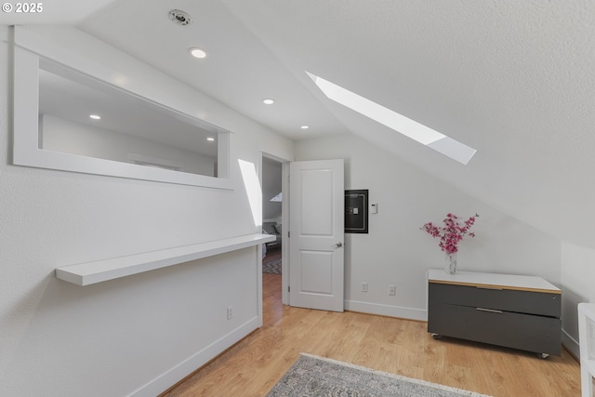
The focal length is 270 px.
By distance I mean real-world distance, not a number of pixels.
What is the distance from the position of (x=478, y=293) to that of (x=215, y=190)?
2.68 metres

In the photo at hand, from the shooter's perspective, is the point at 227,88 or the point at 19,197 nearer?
the point at 19,197

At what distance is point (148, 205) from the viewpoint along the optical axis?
1.92 metres

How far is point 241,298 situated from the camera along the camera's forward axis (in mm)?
2836

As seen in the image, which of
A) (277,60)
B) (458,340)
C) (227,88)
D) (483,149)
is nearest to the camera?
(483,149)

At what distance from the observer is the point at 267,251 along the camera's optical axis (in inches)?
312

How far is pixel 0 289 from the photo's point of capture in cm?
125

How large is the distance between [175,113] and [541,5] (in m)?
2.26

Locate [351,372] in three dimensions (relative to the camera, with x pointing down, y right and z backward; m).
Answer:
(1.44, 0.45, -2.23)

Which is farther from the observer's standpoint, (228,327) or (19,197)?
(228,327)

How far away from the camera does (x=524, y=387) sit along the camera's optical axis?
2.04 meters

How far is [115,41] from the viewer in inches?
64.4

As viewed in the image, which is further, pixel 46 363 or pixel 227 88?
pixel 227 88

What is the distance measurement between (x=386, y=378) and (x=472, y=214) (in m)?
1.99

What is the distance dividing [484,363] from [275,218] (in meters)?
7.21

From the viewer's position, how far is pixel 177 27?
148 cm

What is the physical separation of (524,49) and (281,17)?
85 centimetres

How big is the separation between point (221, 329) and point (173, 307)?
652 mm

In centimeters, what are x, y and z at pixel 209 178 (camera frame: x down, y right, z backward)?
(-19, -82, -250)

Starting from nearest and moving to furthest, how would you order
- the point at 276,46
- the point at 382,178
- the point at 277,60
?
the point at 276,46 < the point at 277,60 < the point at 382,178

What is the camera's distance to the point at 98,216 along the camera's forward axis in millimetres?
1629

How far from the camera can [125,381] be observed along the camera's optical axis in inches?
68.7

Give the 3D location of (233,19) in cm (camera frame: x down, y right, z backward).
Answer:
(-93, -33, -140)
